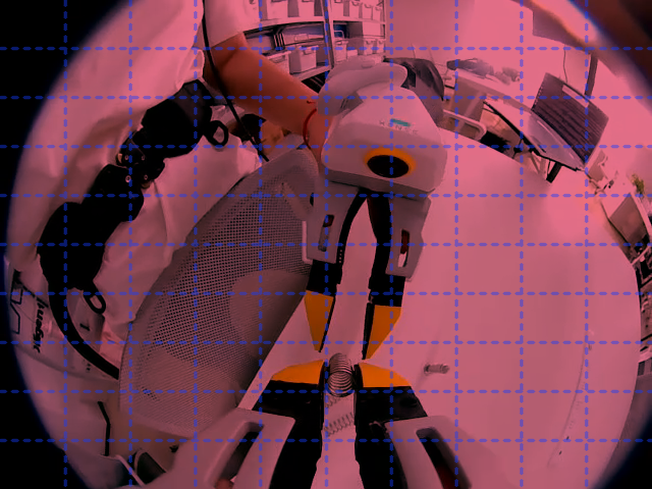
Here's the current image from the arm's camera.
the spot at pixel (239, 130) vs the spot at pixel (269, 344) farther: The spot at pixel (239, 130).
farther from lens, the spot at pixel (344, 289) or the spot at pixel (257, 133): The spot at pixel (257, 133).
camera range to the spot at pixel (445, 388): 22.1 centimetres.
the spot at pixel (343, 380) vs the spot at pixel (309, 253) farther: The spot at pixel (309, 253).
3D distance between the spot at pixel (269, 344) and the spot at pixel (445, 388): 26.7 centimetres.
